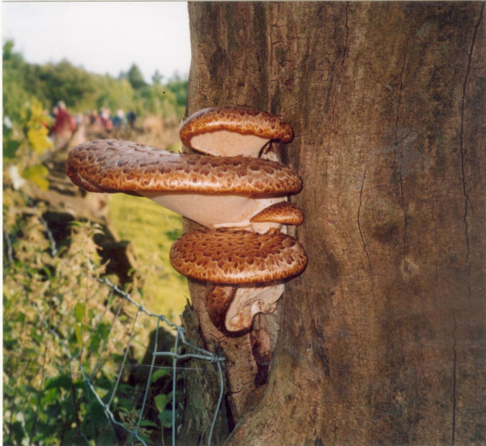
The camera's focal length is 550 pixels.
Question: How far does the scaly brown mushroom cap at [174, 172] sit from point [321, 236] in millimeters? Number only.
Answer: 266

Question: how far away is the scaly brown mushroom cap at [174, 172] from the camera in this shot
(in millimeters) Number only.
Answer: 782

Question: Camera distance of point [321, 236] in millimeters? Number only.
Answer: 892

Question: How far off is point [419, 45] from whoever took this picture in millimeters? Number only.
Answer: 791

